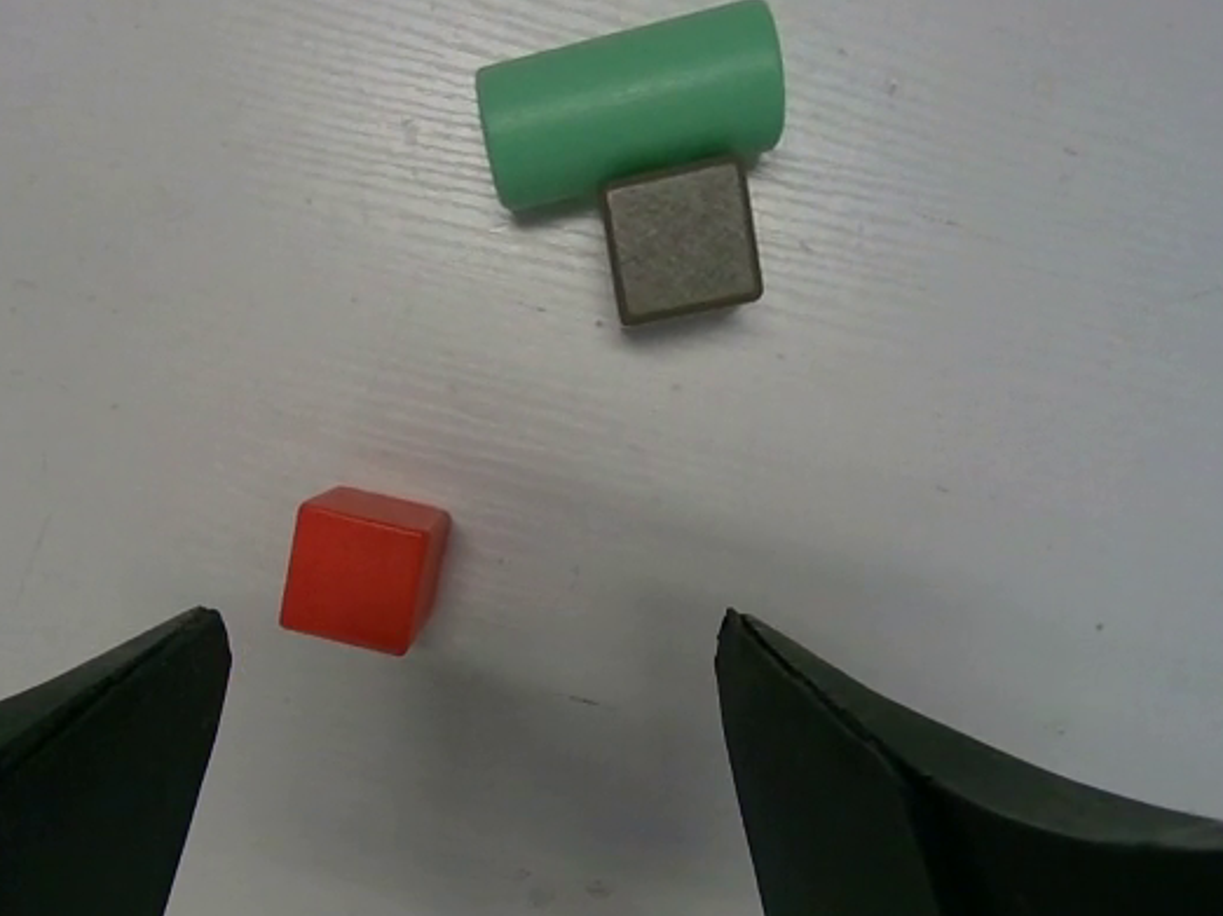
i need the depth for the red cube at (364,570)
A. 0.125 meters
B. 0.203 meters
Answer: B
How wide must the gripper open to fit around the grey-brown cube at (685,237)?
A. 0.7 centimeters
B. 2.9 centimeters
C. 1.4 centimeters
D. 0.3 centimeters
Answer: B
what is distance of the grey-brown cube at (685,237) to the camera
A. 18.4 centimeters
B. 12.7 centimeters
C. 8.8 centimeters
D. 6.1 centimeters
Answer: A
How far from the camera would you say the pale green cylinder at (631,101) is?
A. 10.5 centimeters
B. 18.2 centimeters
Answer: B
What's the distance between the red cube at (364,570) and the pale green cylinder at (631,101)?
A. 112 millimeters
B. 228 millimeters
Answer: A
